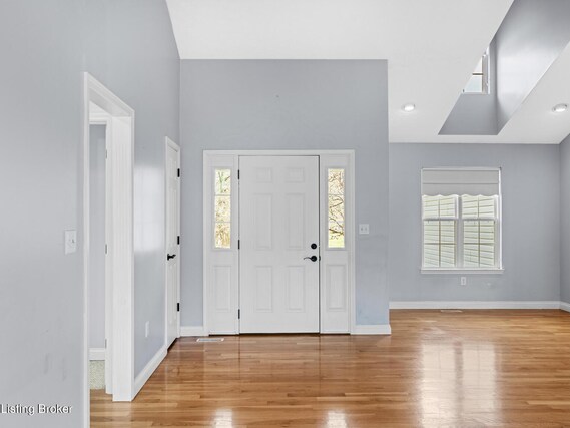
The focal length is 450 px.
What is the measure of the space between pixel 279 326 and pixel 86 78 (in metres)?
3.57

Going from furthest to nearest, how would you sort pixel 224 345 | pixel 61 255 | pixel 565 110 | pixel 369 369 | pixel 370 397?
pixel 565 110 > pixel 224 345 > pixel 369 369 > pixel 370 397 > pixel 61 255

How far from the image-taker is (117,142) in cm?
335

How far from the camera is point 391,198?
6720 millimetres

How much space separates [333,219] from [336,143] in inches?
34.5

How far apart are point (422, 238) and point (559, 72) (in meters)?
2.80

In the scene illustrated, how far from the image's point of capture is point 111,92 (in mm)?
2928

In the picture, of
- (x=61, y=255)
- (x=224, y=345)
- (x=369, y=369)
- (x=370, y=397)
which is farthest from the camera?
(x=224, y=345)

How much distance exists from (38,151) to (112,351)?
1.89 m

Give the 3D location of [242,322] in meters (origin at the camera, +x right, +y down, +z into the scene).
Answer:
(-0.49, 1.26, 5.21)

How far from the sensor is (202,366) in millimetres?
4086

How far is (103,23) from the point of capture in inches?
111

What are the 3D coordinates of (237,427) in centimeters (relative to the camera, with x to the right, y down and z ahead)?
(-30, 137, 289)

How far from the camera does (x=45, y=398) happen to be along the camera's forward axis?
208 cm

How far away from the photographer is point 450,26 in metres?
4.73

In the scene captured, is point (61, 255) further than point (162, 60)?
No

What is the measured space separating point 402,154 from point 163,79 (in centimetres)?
378

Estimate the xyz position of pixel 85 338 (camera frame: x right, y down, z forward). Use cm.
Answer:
(-112, 70, 250)

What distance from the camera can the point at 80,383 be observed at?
2446 mm

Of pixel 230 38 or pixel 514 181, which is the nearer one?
pixel 230 38

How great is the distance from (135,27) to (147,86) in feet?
1.61

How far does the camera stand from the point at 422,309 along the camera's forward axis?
6646mm

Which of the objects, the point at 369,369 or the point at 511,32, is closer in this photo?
the point at 369,369
